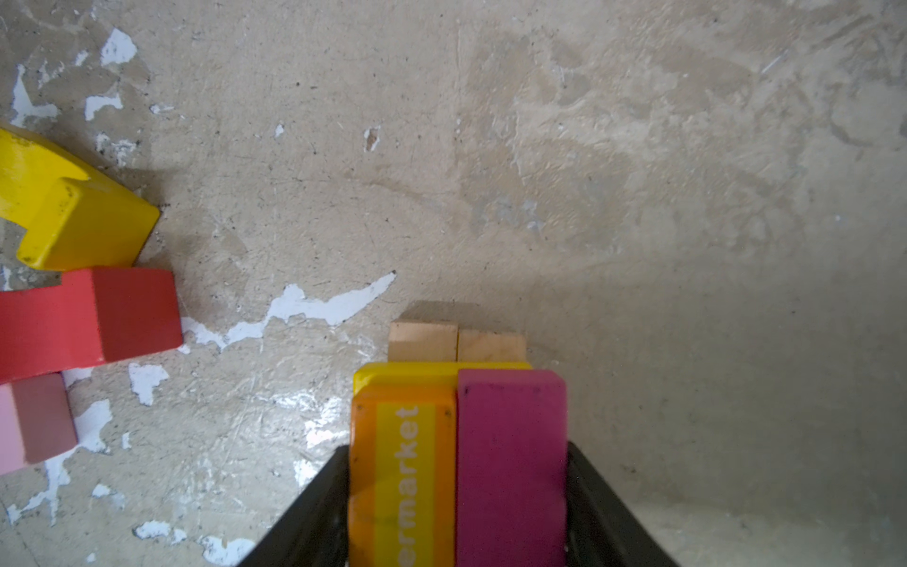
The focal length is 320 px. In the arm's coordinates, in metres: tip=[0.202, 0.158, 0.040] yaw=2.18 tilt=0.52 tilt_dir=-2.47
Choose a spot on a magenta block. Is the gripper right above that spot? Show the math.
Magenta block: pixel (511, 404)
Spot straight below the gripper: (449, 464)
Offset right in the image: about 0.017 m
Offset up in the image: about 0.020 m
Image right, in the arm's axes = (cos(yaw), sin(yaw)) = (cos(2.18), sin(2.18)) = (-0.572, 0.820)
Image up, in the arm's axes = (-sin(yaw), cos(yaw)) = (-0.820, -0.572)
Move = offset right * image right + offset up * image up = 0.017 * (-0.572, 0.820) + 0.020 * (-0.820, -0.572) = (-0.026, 0.003) m
New position = tip + move = (0.202, 0.158) + (-0.026, 0.003) = (0.176, 0.161) m
Distance to move = sqrt((-0.026)^2 + 0.003^2) = 0.026 m
Lined up (within 0.02 m)? 0.026 >= 0.02, so no
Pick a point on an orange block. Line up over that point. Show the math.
Orange block: pixel (404, 418)
Spot straight below the gripper: (449, 464)
Offset right in the image: about -0.010 m
Offset up in the image: about 0.017 m
Image right, in the arm's axes = (cos(yaw), sin(yaw)) = (cos(2.18), sin(2.18)) = (-0.572, 0.820)
Image up, in the arm's axes = (-sin(yaw), cos(yaw)) = (-0.820, -0.572)
Move = offset right * image right + offset up * image up = -0.010 * (-0.572, 0.820) + 0.017 * (-0.820, -0.572) = (-0.008, -0.018) m
New position = tip + move = (0.202, 0.158) + (-0.008, -0.018) = (0.194, 0.140) m
Distance to move = sqrt((-0.008)^2 + (-0.018)^2) = 0.01970 m
Already lined up (within 0.02 m)? 0.01970 < 0.02, so yes
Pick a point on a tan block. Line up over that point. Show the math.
Tan block: pixel (423, 341)
Spot straight below the gripper: (449, 464)
Offset right in the image: about -0.009 m
Offset up in the image: about 0.032 m
Image right, in the arm's axes = (cos(yaw), sin(yaw)) = (cos(2.18), sin(2.18)) = (-0.572, 0.820)
Image up, in the arm's axes = (-sin(yaw), cos(yaw)) = (-0.820, -0.572)
Move = offset right * image right + offset up * image up = -0.009 * (-0.572, 0.820) + 0.032 * (-0.820, -0.572) = (-0.021, -0.026) m
New position = tip + move = (0.202, 0.158) + (-0.021, -0.026) = (0.181, 0.132) m
Distance to move = sqrt((-0.021)^2 + (-0.026)^2) = 0.033 m
Already lined up (within 0.02 m)? 0.033 >= 0.02, so no
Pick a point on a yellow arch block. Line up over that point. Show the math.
Yellow arch block: pixel (86, 221)
Spot straight below the gripper: (449, 464)
Offset right in the image: about -0.122 m
Offset up in the image: about 0.070 m
Image right, in the arm's axes = (cos(yaw), sin(yaw)) = (cos(2.18), sin(2.18)) = (-0.572, 0.820)
Image up, in the arm's axes = (-sin(yaw), cos(yaw)) = (-0.820, -0.572)
Move = offset right * image right + offset up * image up = -0.122 * (-0.572, 0.820) + 0.070 * (-0.820, -0.572) = (0.012, -0.140) m
New position = tip + move = (0.202, 0.158) + (0.012, -0.140) = (0.214, 0.018) m
Distance to move = sqrt(0.012^2 + (-0.140)^2) = 0.141 m
Already lined up (within 0.02 m)? 0.141 >= 0.02, so no
